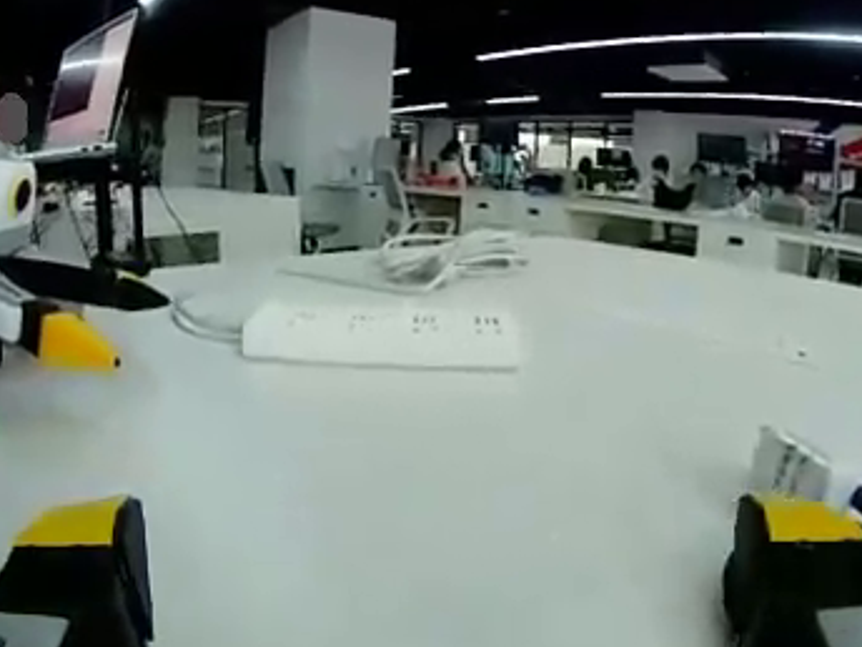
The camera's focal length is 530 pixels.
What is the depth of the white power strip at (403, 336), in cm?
38.4
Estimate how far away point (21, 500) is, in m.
0.167
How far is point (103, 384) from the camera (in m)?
0.302
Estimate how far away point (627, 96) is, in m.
5.228
